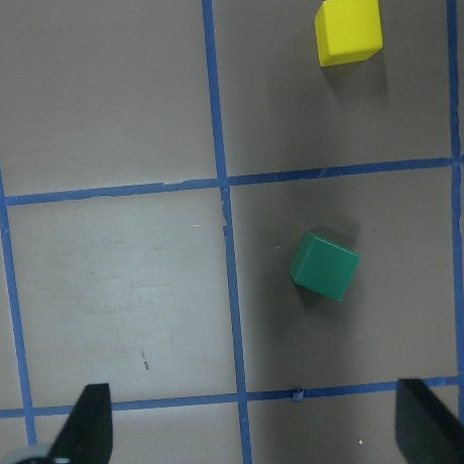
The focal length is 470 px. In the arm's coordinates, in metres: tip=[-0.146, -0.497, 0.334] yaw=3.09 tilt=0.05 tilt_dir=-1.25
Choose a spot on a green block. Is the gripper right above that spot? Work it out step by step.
Green block: at (324, 266)
Spot straight below the gripper: (234, 257)
Gap right in the image ≈ 0.084 m
Gap up in the image ≈ -0.005 m
Image right, in the arm's axes = (cos(yaw), sin(yaw)) = (cos(3.09), sin(3.09)) = (-0.999, 0.052)
Image up, in the arm's axes = (-sin(yaw), cos(yaw)) = (-0.052, -0.999)
Move = gap right × image right + gap up × image up = 0.084 × (-0.999, 0.052) + (-0.005) × (-0.052, -0.999) = (-0.084, 0.009) m
Goal = tip + move = (-0.146, -0.497) + (-0.084, 0.009) = (-0.230, -0.488) m
Length of the move = √((-0.084)² + 0.009²) = 0.084 m
Lined up (within 0.02 m)? 0.084 ≥ 0.02, so no
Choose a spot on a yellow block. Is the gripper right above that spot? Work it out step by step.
Yellow block: at (346, 22)
Spot straight below the gripper: (234, 257)
Gap right in the image ≈ 0.105 m
Gap up in the image ≈ 0.220 m
Image right, in the arm's axes = (cos(yaw), sin(yaw)) = (cos(3.09), sin(3.09)) = (-0.999, 0.052)
Image up, in the arm's axes = (-sin(yaw), cos(yaw)) = (-0.052, -0.999)
Move = gap right × image right + gap up × image up = 0.105 × (-0.999, 0.052) + 0.220 × (-0.052, -0.999) = (-0.116, -0.214) m
Goal = tip + move = (-0.146, -0.497) + (-0.116, -0.214) = (-0.262, -0.711) m
Length of the move = √((-0.116)² + (-0.214)²) = 0.243 m
Lined up (within 0.02 m)? 0.243 ≥ 0.02, so no
